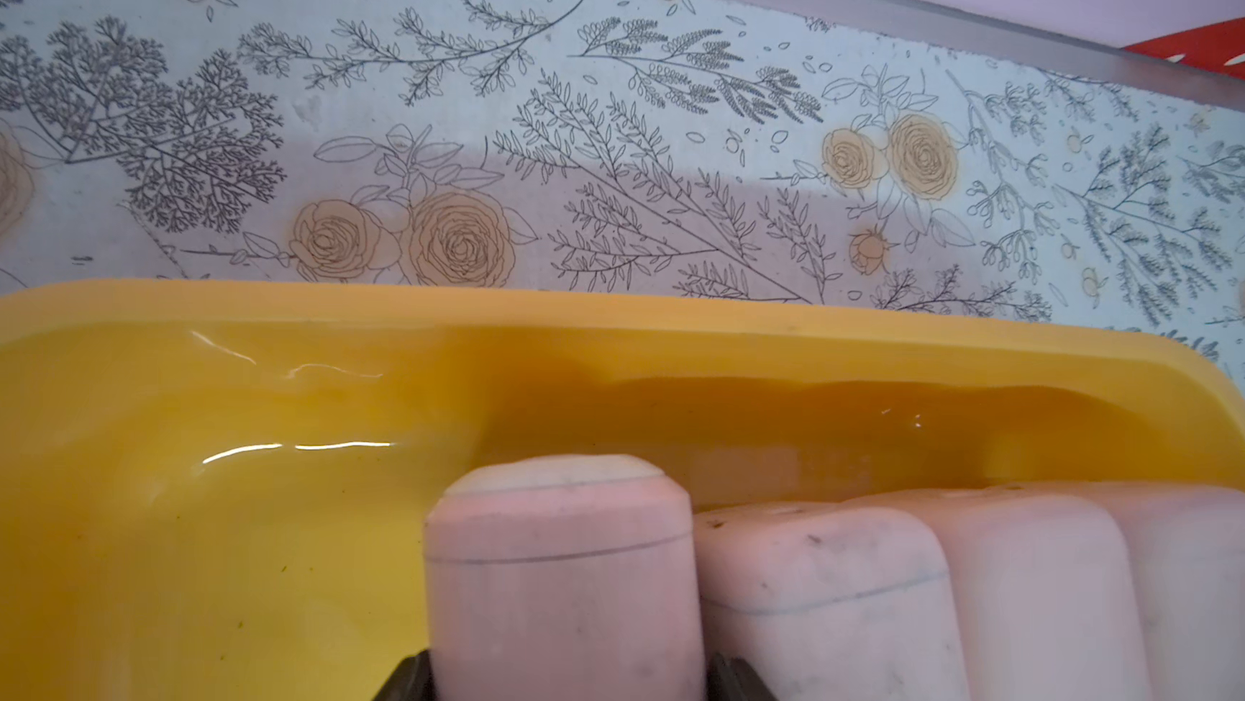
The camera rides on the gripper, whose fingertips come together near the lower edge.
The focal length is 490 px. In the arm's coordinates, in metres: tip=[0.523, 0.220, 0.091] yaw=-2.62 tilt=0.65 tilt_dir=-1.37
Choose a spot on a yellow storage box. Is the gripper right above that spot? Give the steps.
Yellow storage box: at (405, 308)
Spot straight below the gripper: (566, 693)
Offset right in the picture ≈ -0.034 m
Offset up in the picture ≈ 0.070 m
Picture right, in the arm's axes = (cos(yaw), sin(yaw)) = (cos(-2.62), sin(-2.62)) = (-0.867, -0.498)
Picture up, in the arm's axes = (-sin(yaw), cos(yaw)) = (0.498, -0.867)
Move = offset right × picture right + offset up × picture up = -0.034 × (-0.867, -0.498) + 0.070 × (0.498, -0.867) = (0.064, -0.044) m
Goal = tip + move = (0.523, 0.220) + (0.064, -0.044) = (0.587, 0.176) m
Distance to move = √(0.064² + (-0.044)²) = 0.078 m
Lined up (within 0.02 m)? 0.078 ≥ 0.02, so no
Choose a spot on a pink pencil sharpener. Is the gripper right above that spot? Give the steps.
Pink pencil sharpener: at (563, 563)
Spot straight below the gripper: (566, 693)
Offset right in the picture ≈ -0.005 m
Offset up in the picture ≈ 0.025 m
Picture right, in the arm's axes = (cos(yaw), sin(yaw)) = (cos(-2.62), sin(-2.62)) = (-0.867, -0.498)
Picture up, in the arm's axes = (-sin(yaw), cos(yaw)) = (0.498, -0.867)
Move = offset right × picture right + offset up × picture up = -0.005 × (-0.867, -0.498) + 0.025 × (0.498, -0.867) = (0.017, -0.019) m
Goal = tip + move = (0.523, 0.220) + (0.017, -0.019) = (0.540, 0.201) m
Distance to move = √(0.017² + (-0.019)²) = 0.025 m
Lined up (within 0.02 m)? 0.025 ≥ 0.02, so no
